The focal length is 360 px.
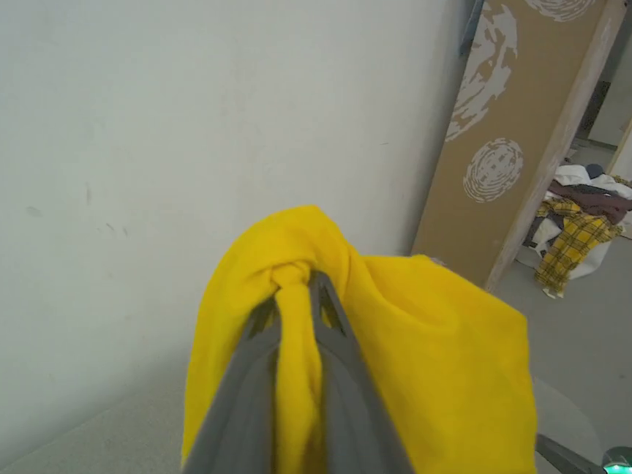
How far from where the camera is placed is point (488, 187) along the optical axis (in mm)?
842

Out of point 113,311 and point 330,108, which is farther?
point 330,108

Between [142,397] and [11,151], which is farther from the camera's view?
[142,397]

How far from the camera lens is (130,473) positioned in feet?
1.278

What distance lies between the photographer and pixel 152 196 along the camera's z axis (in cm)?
48.1

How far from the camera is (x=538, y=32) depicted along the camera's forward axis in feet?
2.259

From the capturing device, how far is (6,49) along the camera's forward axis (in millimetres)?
316

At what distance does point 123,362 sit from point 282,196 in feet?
1.239

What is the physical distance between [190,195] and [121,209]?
3.70 inches

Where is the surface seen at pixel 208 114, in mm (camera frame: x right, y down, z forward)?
(-146, -165, 481)

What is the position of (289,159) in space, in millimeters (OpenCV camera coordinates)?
(-47, -132, 614)

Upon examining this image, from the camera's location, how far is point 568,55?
0.675 meters

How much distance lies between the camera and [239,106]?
0.508 metres

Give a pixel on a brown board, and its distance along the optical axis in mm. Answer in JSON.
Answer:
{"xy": [517, 123], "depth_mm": 755}

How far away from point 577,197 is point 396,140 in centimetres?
76.8

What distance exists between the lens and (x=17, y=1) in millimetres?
305

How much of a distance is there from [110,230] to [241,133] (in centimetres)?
22.4

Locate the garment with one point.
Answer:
(429, 371)

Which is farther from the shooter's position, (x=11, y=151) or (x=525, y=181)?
(x=525, y=181)
